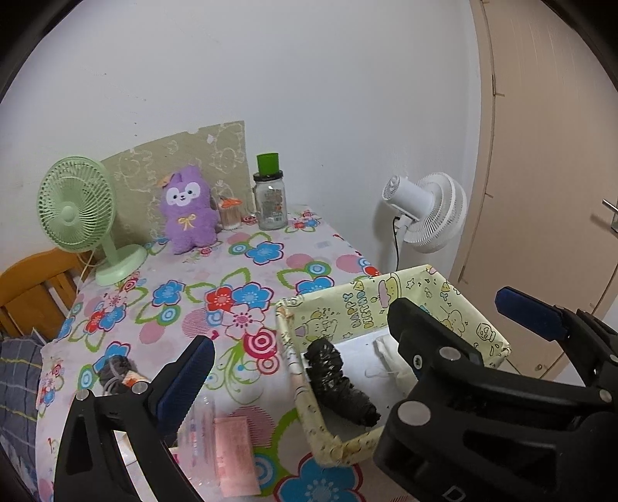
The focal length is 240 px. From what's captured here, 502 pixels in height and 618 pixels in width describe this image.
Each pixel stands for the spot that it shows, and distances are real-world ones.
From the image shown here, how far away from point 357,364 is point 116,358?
33.2 cm

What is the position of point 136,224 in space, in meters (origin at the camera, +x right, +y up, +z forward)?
(-0.519, 0.133, 0.560)

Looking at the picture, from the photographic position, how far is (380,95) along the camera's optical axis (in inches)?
24.37

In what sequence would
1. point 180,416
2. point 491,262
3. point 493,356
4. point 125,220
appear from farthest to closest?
point 491,262
point 125,220
point 493,356
point 180,416

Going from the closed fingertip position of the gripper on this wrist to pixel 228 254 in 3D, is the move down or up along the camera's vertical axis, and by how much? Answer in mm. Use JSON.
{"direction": "up", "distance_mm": 68}

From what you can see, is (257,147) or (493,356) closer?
(493,356)

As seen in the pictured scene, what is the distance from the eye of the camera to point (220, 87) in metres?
0.46

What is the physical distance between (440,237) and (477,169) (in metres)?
0.63

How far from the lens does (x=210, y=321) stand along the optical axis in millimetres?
349

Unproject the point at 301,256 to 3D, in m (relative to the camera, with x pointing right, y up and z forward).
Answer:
(-0.021, 0.028, 0.490)

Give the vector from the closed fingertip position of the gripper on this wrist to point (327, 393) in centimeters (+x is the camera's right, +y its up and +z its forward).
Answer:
(1.6, -8.8, 8.3)

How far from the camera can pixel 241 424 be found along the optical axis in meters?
0.21

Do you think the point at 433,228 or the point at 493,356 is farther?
the point at 433,228

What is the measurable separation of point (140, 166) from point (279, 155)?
409 mm

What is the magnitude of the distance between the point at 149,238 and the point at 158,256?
0.459 feet

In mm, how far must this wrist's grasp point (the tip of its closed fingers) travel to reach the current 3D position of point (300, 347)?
155

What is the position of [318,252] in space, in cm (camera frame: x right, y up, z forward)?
(1.4, 3.6, 49.8)

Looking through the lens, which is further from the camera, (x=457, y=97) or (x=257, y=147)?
(x=457, y=97)

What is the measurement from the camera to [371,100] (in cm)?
62.3

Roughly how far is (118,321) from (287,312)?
0.36 metres

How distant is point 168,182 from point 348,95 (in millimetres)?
589

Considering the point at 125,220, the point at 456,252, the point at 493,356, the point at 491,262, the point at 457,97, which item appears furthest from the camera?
the point at 456,252

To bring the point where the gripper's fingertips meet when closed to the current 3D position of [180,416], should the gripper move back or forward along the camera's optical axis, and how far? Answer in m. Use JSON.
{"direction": "back", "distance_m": 0.060}

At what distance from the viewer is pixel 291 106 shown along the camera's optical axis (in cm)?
56.2

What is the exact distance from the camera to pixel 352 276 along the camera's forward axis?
429mm

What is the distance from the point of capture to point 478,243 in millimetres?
1013

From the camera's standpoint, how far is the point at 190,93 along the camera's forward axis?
43.6cm
